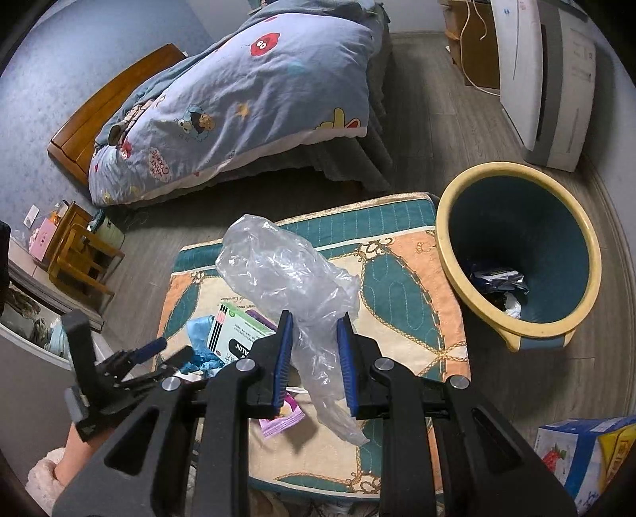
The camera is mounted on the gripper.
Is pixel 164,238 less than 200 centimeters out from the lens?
Yep.
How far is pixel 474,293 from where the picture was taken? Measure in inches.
8.3
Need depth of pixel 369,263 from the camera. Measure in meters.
0.310
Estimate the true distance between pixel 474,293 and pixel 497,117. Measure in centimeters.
94.9
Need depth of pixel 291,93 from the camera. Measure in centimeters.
36.4
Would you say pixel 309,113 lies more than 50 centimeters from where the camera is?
Nope.
